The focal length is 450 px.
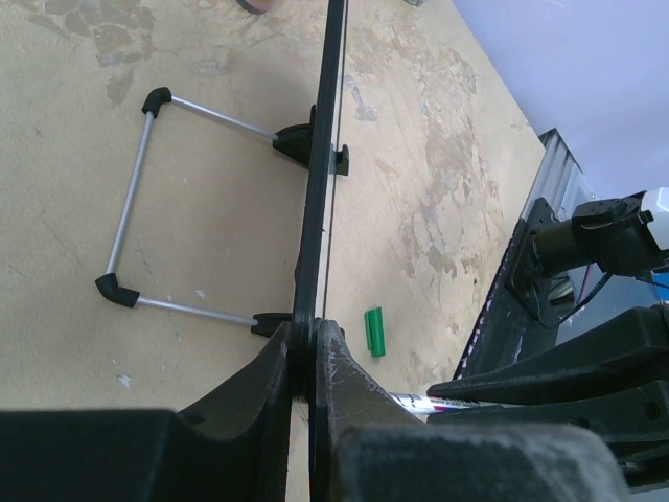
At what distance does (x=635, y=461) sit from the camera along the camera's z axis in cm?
20.7

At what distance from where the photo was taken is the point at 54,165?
0.872ft

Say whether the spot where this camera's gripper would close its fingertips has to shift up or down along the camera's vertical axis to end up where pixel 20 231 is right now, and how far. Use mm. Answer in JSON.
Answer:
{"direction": "up", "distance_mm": 37}

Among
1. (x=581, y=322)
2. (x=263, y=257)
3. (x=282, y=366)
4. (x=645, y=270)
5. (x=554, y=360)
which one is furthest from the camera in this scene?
(x=581, y=322)

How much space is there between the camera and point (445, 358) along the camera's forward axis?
43.9 cm

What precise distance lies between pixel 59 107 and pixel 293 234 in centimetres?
18.0

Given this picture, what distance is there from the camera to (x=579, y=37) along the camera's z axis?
2.198 feet

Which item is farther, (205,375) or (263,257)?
(263,257)

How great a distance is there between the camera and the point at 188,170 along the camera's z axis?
321 mm

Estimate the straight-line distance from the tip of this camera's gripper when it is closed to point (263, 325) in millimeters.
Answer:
176

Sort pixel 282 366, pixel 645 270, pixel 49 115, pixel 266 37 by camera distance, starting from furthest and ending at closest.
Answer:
pixel 645 270 > pixel 266 37 > pixel 49 115 > pixel 282 366

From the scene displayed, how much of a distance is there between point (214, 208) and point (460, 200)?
32.0cm

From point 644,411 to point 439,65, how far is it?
521 mm

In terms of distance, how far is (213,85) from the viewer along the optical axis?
14.03 inches

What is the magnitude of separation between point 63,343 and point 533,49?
75.9 centimetres

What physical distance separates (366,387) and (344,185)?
337 millimetres

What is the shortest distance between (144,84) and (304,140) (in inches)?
4.99

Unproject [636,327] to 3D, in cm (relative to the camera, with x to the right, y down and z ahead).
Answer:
(13.6, 3.5, 20.0)

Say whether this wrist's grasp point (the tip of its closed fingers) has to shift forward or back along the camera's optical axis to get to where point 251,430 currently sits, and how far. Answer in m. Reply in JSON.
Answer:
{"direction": "back", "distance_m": 0.078}

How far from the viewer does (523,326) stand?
532mm

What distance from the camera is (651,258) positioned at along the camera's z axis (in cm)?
47.7

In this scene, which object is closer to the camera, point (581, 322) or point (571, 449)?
point (571, 449)

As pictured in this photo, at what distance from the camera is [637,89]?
0.676 meters

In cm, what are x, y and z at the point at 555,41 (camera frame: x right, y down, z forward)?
(34.1, -32.3, 68.9)

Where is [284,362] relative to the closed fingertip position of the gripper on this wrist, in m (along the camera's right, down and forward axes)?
(-0.005, 0.001, -0.036)

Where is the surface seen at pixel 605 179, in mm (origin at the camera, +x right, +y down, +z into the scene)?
(477, -126, 785)

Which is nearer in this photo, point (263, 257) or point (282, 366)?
point (282, 366)
